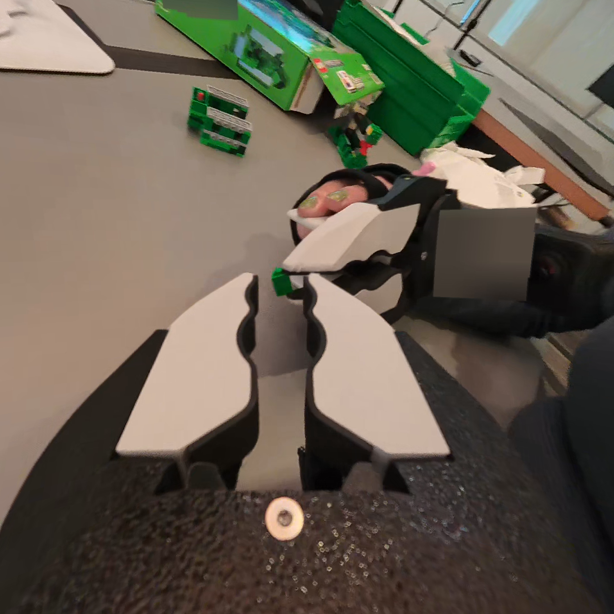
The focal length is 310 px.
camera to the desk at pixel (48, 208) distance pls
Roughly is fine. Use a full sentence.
Looking through the camera, the desk at pixel (48, 208) is about 20 centimeters away.

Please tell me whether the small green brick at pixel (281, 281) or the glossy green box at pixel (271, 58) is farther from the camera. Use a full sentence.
Comparing the small green brick at pixel (281, 281) with the glossy green box at pixel (271, 58), the object at greater depth is the glossy green box.

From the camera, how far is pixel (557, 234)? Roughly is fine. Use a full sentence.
From where the picture was taken, pixel (557, 234) is about 18 centimeters away.

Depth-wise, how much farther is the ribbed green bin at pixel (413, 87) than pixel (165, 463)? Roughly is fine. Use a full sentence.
The difference in camera distance, the ribbed green bin at pixel (413, 87) minus pixel (165, 463), is 50 centimeters.

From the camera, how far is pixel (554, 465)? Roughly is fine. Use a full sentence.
Relative to the camera, pixel (554, 465) sits at a depth of 24 centimeters.

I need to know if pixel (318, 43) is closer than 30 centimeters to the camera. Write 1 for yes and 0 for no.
0

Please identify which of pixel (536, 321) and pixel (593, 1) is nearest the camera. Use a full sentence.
From the camera's viewpoint, the closer of pixel (536, 321) and pixel (593, 1) is pixel (536, 321).

